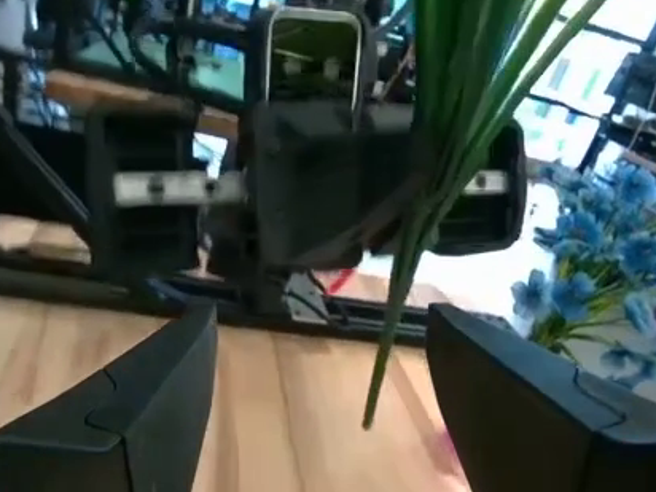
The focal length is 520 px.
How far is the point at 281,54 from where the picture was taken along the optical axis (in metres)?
0.219

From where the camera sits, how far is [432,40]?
130mm

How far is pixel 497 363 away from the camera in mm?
83

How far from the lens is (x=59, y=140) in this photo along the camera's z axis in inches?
57.19

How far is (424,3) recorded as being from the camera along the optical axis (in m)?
0.127

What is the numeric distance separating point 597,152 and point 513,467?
435.8 cm

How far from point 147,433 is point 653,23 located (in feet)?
15.616

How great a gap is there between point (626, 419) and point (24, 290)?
0.616 m

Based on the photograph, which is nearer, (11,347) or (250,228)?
(250,228)

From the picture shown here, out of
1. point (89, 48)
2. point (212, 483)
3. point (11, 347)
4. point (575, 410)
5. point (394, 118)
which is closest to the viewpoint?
point (575, 410)

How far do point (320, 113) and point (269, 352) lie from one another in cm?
45.6

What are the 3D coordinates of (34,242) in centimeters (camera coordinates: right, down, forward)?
(-38.4, -0.4, 64.3)

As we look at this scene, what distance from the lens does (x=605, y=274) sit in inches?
16.15

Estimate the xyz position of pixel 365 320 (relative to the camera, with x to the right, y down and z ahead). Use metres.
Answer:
(0.049, 0.101, 0.707)

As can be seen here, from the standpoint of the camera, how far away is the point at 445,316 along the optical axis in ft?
0.337

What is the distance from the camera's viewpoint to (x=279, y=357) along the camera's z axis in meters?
0.601

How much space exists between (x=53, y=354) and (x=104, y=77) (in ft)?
4.324

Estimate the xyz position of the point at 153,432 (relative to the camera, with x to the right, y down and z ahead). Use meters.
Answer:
(-0.022, 0.024, 0.064)

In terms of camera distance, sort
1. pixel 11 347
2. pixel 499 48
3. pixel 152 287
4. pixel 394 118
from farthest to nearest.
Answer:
1. pixel 152 287
2. pixel 11 347
3. pixel 394 118
4. pixel 499 48

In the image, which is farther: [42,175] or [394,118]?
[42,175]

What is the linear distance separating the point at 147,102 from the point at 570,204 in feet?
1.213

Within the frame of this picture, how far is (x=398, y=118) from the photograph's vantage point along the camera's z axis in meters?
0.199
